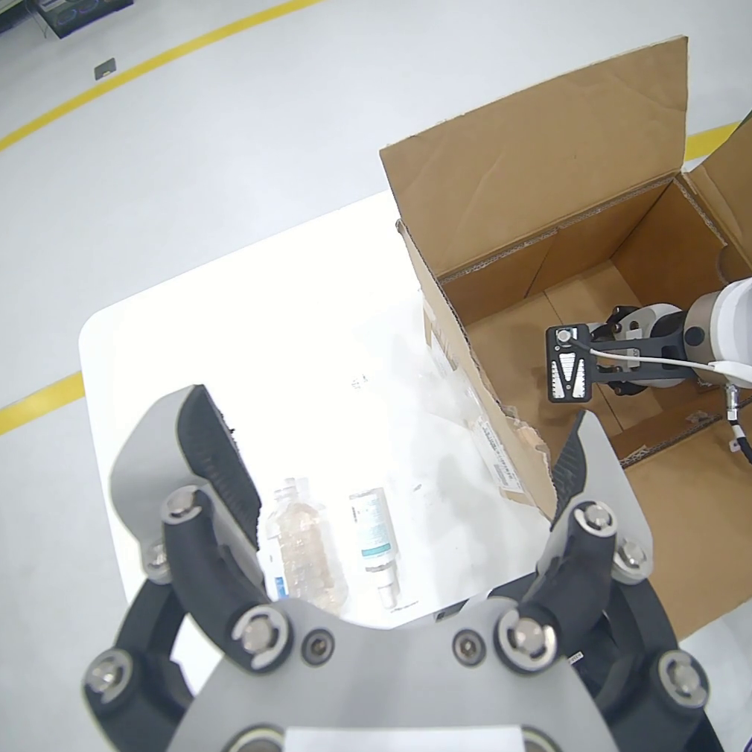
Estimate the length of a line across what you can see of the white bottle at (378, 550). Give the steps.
Physical span ≈ 14.6 cm
Edges: (365, 490), (391, 609)
Span in pixels = √((391 - 365)² + (609 - 490)²) = 122 px
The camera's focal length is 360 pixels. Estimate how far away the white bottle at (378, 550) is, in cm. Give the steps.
Depth = focal length × physical span / span in pixels = 360 × 14.6 / 122 = 43.1 cm
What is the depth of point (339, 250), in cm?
55.0
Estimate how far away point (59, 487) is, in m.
1.153
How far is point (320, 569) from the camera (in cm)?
42.2
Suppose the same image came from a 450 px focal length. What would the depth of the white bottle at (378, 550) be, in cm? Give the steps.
Depth = focal length × physical span / span in pixels = 450 × 14.6 / 122 = 53.9 cm
